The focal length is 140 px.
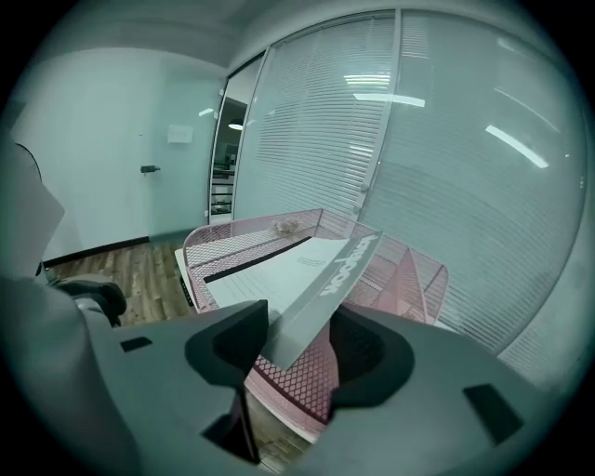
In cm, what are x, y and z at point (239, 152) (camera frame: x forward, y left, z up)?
(107.8, 51.3, 72.0)

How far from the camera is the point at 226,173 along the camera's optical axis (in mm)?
2265

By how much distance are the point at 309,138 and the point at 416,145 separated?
0.528 meters

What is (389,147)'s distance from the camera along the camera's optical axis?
0.456 m

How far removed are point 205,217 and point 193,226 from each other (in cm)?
23.7

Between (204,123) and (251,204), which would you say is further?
(204,123)

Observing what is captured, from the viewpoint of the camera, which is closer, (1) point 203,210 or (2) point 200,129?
(2) point 200,129

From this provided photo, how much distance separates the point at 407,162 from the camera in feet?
1.400

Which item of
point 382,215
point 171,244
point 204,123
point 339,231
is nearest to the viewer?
point 339,231

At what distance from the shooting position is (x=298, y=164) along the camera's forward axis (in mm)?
758

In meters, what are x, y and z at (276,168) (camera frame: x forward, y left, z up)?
(0.866, 0.140, 0.435)

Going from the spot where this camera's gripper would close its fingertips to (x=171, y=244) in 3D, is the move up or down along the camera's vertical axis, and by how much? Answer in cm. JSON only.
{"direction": "down", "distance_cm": 9.6}

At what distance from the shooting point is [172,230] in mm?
1638

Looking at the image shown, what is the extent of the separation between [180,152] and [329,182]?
187.3cm

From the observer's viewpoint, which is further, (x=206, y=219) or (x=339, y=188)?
(x=206, y=219)

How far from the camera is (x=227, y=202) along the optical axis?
2.535 m

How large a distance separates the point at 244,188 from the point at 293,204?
0.543m

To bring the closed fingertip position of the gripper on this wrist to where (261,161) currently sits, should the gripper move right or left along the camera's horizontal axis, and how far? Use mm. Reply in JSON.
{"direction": "left", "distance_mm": 257}

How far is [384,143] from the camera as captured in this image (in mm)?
463

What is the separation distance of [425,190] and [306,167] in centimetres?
57.9

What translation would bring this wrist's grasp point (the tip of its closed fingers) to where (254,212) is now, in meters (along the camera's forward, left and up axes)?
(0.975, 0.340, 0.232)

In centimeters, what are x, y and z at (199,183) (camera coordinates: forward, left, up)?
(164.5, 136.1, 70.9)

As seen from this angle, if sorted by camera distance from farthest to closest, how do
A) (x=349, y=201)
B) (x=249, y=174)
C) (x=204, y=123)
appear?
1. (x=204, y=123)
2. (x=249, y=174)
3. (x=349, y=201)

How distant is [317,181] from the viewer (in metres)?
0.706

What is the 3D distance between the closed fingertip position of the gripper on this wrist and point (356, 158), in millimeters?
658

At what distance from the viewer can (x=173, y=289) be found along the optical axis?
111.1cm

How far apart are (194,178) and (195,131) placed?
60.7cm
